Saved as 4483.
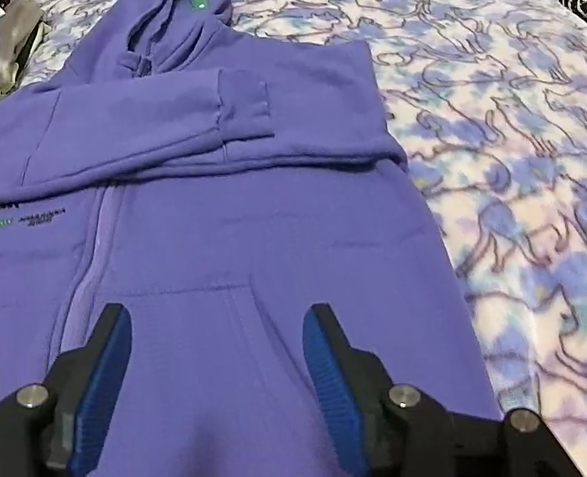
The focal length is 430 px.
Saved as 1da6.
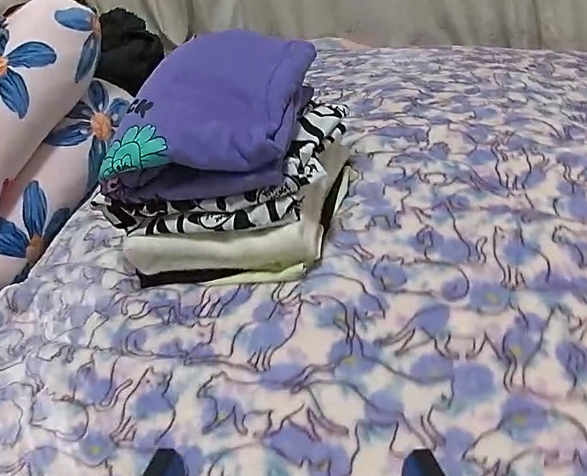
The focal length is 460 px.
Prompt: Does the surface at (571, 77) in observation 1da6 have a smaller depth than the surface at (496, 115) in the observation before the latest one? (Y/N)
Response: N

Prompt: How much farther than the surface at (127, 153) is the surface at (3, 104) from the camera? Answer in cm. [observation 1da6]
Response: Approximately 19.2 centimeters

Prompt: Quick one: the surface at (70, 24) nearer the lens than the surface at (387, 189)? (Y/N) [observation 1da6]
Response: N

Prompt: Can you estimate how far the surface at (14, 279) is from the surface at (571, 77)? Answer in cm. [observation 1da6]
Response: Approximately 124.1 centimeters

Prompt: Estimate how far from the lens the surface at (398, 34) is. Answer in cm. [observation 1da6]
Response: Approximately 128.9 centimeters

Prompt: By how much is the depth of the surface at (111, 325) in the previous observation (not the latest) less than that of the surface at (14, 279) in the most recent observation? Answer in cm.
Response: 64.4 centimeters

